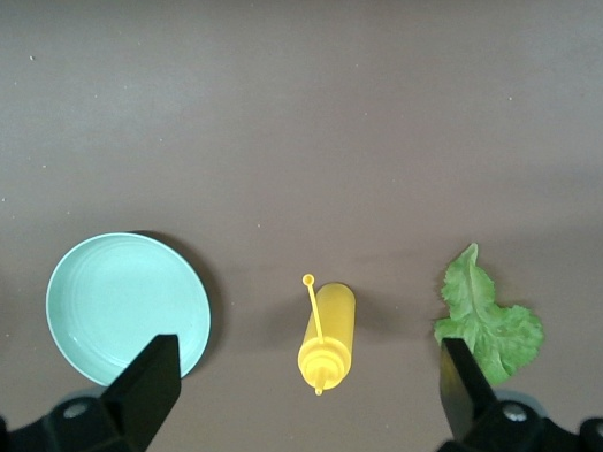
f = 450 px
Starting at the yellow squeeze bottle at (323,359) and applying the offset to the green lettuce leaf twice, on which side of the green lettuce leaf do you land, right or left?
Right.
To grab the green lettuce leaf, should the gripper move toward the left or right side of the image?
Right.
